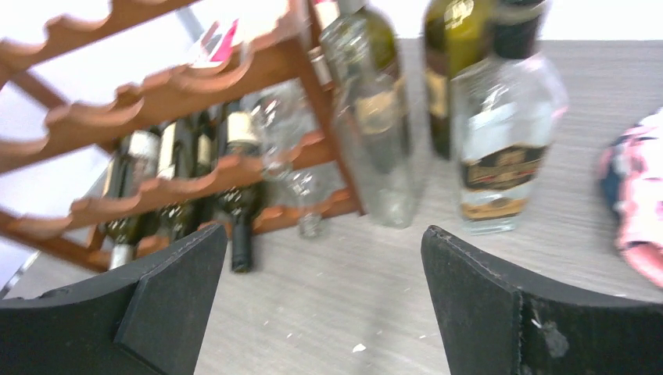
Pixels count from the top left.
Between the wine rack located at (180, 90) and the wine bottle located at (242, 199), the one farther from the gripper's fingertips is the wine bottle.
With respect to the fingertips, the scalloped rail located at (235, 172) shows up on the left side of the frame.
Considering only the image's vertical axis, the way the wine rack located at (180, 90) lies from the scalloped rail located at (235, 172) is up.
